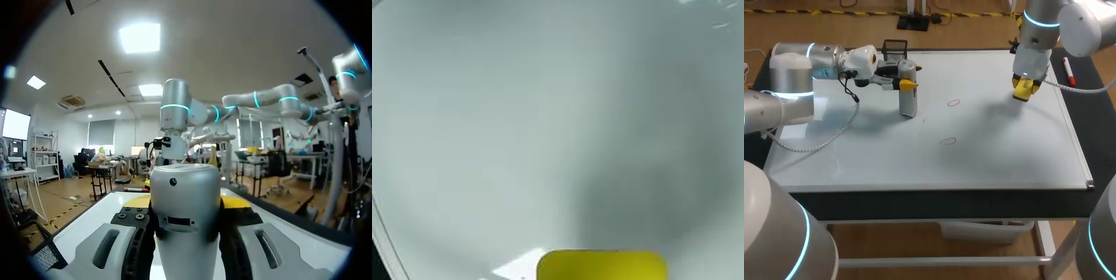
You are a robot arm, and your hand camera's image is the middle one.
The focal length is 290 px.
Operator: Estimate the camera's range to the surface at (606, 161).
Robot: about 17.3 cm
Operator: distance from camera to the surface at (537, 215)?
Robot: about 17.3 cm
Operator: What is the depth value of the surface at (722, 242)?
Robot: about 15.6 cm
Operator: Along the viewing direction, how far away is the surface at (608, 125)?
Robot: about 17.6 cm
Operator: Which of the surface at (651, 192) and the surface at (523, 13) is at the greater distance from the camera?
Robot: the surface at (523, 13)
